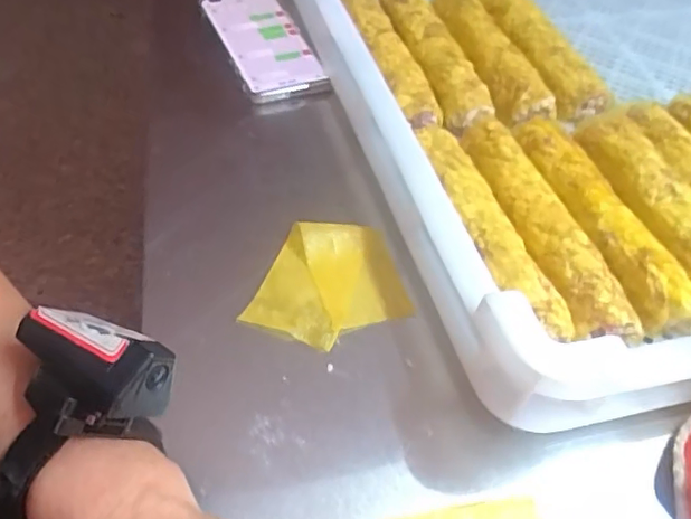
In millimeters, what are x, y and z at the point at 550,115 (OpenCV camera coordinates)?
(161, -113, 513)

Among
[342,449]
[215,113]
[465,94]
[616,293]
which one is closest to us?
[342,449]

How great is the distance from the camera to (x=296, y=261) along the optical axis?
433mm

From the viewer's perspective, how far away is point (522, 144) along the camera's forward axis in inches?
19.27

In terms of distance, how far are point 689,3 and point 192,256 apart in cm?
58.7

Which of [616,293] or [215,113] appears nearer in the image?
[616,293]

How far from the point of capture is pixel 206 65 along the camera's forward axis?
23.06 inches

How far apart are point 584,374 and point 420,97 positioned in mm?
260

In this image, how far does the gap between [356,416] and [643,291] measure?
0.195 meters

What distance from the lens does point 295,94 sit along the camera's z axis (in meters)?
0.543

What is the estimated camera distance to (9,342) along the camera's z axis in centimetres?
28.9

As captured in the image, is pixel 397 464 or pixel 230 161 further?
pixel 230 161

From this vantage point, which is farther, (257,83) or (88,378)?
(257,83)

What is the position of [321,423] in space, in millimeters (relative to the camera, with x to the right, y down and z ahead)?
(-14, 92, 355)

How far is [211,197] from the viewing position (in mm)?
488

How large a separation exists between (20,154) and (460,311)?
1.552 meters

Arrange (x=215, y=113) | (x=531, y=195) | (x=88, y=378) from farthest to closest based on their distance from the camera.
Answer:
(x=215, y=113), (x=531, y=195), (x=88, y=378)

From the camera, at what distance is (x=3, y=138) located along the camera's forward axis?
5.271 ft

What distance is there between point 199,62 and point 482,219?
321 millimetres

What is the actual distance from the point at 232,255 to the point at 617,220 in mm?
257

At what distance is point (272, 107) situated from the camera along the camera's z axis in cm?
54.9

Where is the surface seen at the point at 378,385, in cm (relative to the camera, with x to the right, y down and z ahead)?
(1.9, 7.4, 37.5)

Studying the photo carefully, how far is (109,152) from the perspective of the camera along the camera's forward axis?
62.17 inches
